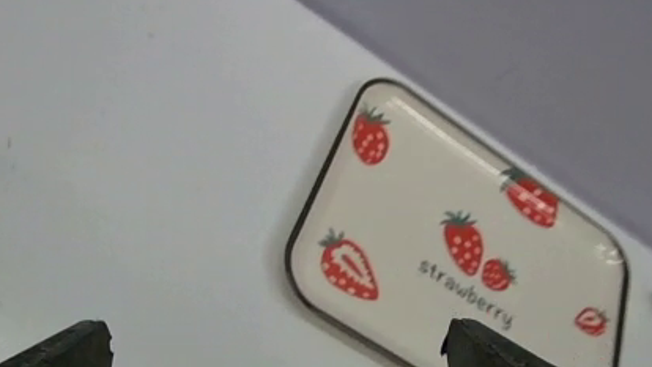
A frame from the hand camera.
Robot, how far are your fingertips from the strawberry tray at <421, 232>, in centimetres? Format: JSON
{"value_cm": 43.4}
